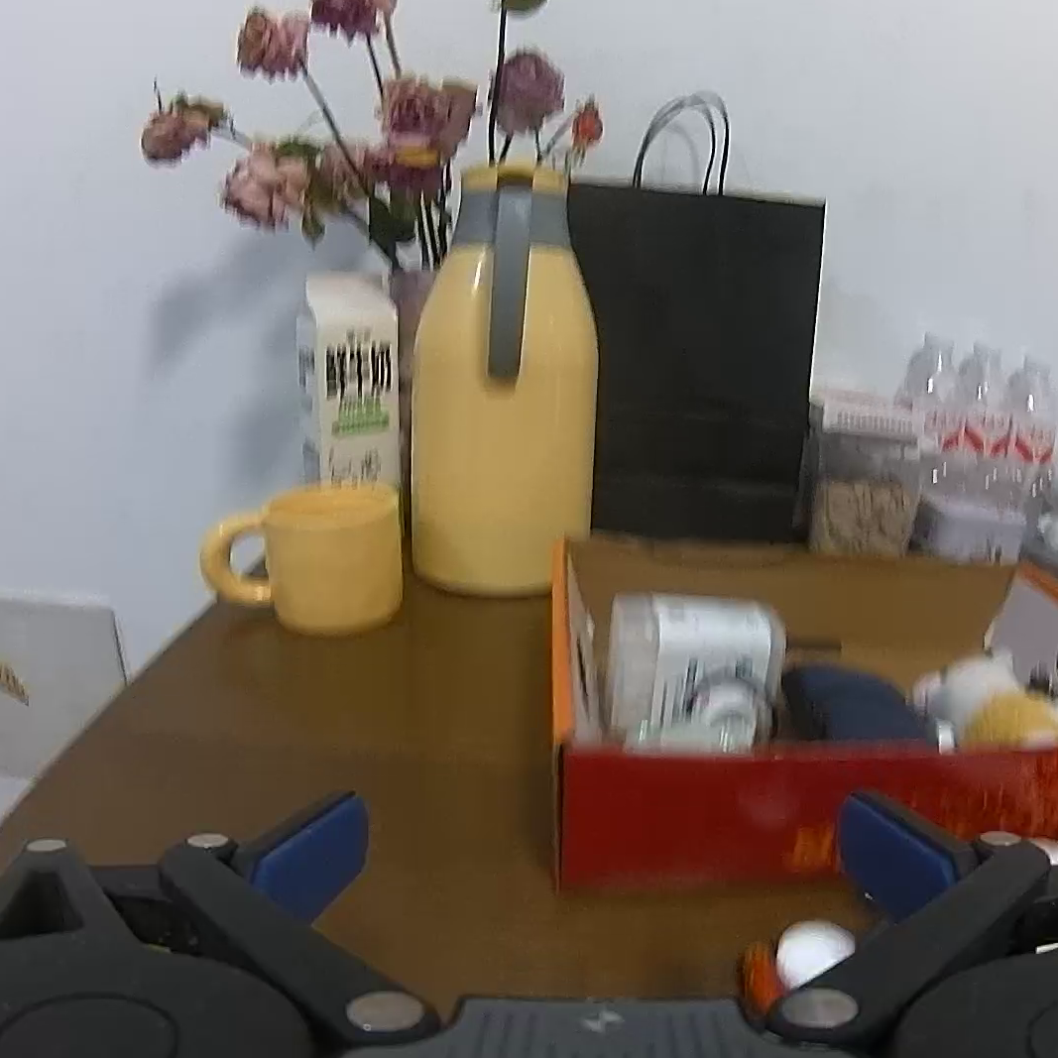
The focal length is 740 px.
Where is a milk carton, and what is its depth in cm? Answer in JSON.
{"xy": [347, 332], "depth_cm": 54.3}
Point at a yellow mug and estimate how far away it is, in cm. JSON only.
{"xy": [336, 579], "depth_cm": 45.3}
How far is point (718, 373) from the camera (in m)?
0.616
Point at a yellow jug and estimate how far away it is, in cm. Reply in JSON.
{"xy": [507, 341], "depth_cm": 44.5}
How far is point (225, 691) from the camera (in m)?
0.388
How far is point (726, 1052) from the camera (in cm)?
5.4
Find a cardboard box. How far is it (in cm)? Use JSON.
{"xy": [634, 816], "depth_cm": 25.2}
